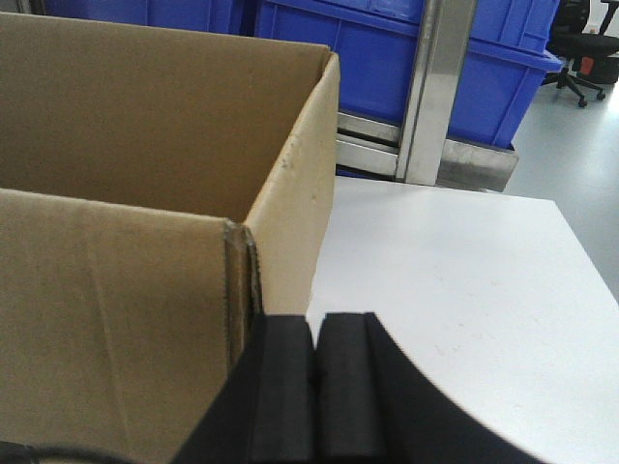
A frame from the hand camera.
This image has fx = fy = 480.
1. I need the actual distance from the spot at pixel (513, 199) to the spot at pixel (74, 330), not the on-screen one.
0.662 m
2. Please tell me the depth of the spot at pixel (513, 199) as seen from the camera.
0.718 m
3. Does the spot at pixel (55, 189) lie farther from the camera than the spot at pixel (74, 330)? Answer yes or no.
yes
